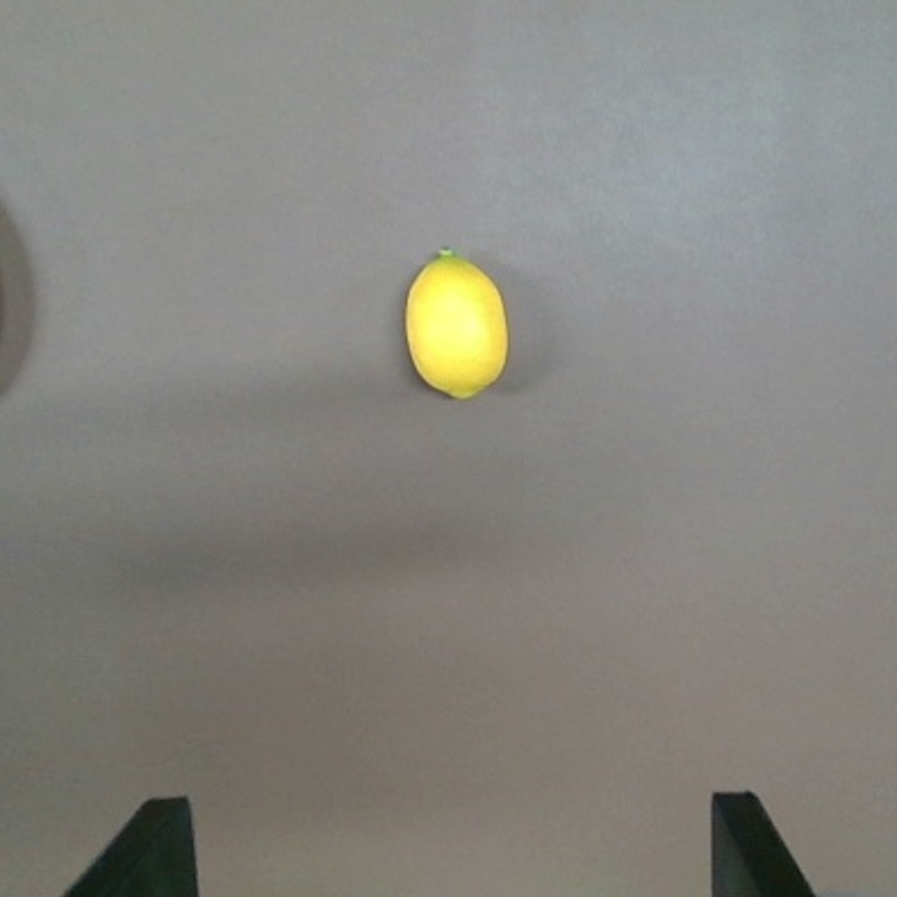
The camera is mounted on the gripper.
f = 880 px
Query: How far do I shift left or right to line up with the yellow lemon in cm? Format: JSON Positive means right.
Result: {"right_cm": -2.1}
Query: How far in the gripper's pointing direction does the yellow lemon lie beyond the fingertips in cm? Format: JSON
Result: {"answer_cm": 38.0}
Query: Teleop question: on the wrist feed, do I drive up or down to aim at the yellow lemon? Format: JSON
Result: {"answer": "up"}
